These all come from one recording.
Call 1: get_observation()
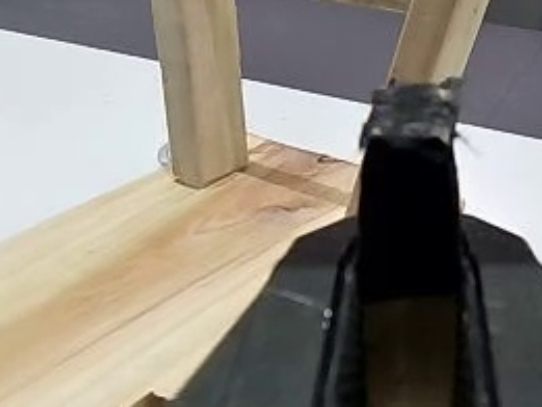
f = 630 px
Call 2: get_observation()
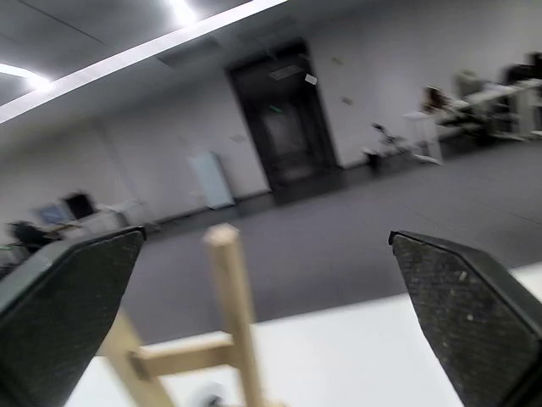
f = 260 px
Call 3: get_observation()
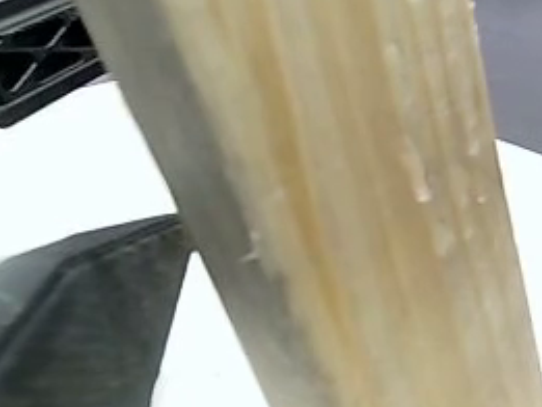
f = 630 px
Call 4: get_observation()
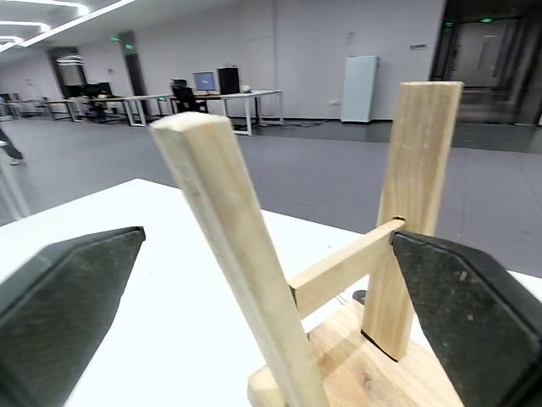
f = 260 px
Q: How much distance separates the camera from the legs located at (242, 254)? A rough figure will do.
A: 8 centimeters
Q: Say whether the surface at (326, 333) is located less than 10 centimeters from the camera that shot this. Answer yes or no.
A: no
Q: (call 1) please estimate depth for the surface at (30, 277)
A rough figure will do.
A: 23 centimeters
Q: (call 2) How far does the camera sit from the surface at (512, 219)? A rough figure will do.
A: 168 centimeters
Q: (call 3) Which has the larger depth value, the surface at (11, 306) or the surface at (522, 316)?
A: the surface at (522, 316)
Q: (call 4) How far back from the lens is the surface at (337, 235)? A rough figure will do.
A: 45 centimeters
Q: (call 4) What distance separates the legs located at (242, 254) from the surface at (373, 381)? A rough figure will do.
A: 21 centimeters
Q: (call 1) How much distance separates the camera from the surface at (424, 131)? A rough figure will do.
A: 8 centimeters
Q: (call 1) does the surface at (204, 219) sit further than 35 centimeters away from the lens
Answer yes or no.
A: no
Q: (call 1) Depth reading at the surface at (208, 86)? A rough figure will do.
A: 28 centimeters
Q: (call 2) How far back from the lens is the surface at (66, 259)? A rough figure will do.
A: 6 centimeters
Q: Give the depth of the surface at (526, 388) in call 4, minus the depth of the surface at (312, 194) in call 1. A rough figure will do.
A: -23 centimeters
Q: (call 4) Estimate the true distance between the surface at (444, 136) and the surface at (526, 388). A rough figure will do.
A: 14 centimeters
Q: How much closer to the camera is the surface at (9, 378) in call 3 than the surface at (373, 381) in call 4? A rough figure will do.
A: 15 centimeters
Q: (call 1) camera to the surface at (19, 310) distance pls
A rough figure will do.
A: 22 centimeters
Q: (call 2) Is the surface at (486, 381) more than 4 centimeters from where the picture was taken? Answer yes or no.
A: yes
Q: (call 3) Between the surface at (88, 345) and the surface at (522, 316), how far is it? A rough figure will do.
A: 6 centimeters
